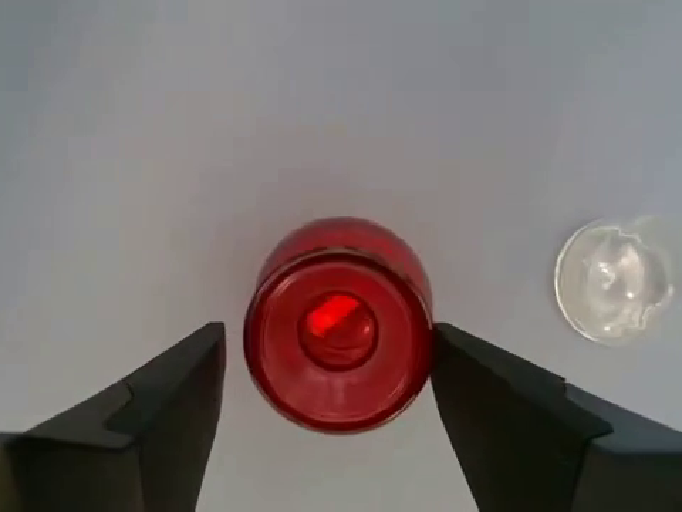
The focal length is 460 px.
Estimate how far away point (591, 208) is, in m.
0.211
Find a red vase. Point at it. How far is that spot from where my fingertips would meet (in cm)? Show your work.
Where the fingertips would meet: at (325, 341), depth ≈ 11.0 cm
Red vase: at (340, 320), depth ≈ 9.3 cm
Forward = object depth - fingertip depth = 9.3 - 11.0 = -1.7 cm
Right of the fingertips ≈ 0.2 cm
Down from the fingertips ≈ -0.7 cm
Distance = sqrt(forward^2 + right^2 + down^2) = sqrt((-1.7)^2 + 0.2^2 + (-0.7)^2) = 1.8 cm
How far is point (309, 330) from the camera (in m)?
0.094
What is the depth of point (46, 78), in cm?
20.2
